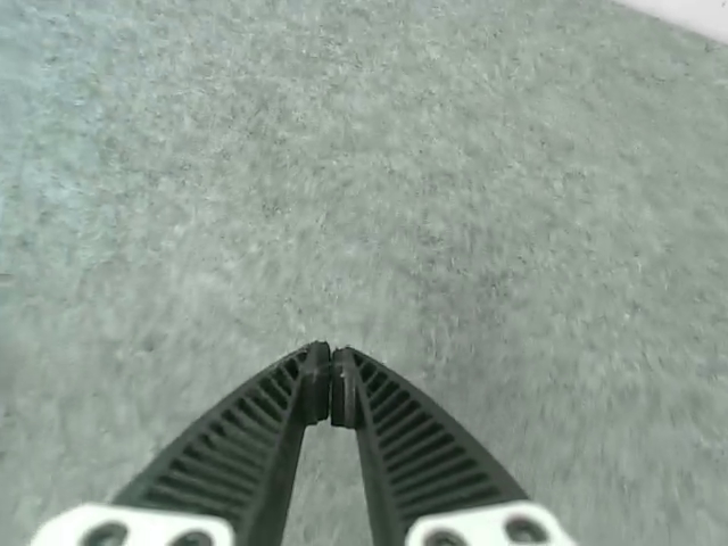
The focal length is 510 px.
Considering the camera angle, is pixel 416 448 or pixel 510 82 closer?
pixel 416 448

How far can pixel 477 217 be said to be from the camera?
0.322m

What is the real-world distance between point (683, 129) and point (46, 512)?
1.519 feet

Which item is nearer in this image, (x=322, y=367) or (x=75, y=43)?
(x=322, y=367)

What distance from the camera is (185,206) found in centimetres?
28.1

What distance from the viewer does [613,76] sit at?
388 millimetres

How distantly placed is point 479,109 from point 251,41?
0.154m

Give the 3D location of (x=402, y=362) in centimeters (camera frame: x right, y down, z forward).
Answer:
(1.5, 4.9, 28.3)

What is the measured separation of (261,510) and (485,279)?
0.813ft

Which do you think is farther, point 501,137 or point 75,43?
point 501,137

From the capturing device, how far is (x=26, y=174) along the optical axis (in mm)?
267

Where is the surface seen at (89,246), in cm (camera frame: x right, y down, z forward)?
(-14.6, -1.4, 26.3)

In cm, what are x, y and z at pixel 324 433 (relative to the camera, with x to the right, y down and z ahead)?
(-2.5, 8.2, 26.2)

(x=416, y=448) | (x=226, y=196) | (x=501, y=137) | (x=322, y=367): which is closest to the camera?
(x=416, y=448)

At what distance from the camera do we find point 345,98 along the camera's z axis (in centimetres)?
32.7

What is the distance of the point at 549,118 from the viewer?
0.361m

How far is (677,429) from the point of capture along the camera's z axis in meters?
0.309

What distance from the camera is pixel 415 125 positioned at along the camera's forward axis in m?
0.333

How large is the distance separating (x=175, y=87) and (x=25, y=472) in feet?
0.705

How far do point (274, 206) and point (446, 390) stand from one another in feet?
0.466

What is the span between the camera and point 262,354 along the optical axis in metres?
0.267

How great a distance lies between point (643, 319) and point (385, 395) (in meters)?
0.273

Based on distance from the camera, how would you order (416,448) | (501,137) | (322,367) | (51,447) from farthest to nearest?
1. (501,137)
2. (51,447)
3. (322,367)
4. (416,448)
